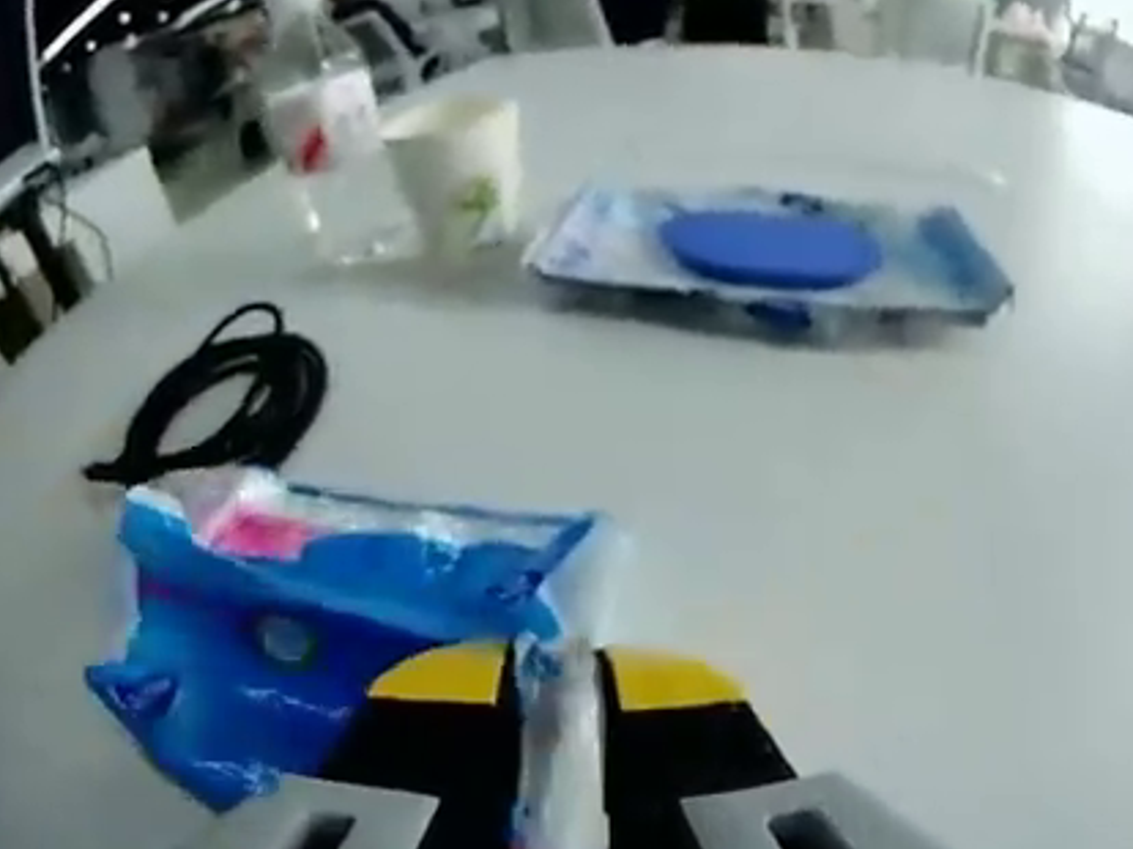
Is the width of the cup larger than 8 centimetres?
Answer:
No.
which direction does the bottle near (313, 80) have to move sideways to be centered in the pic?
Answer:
Right.
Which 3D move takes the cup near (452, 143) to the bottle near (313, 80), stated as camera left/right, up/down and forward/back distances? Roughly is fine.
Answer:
Left: 8 centimetres, up: 5 centimetres and forward: 2 centimetres.
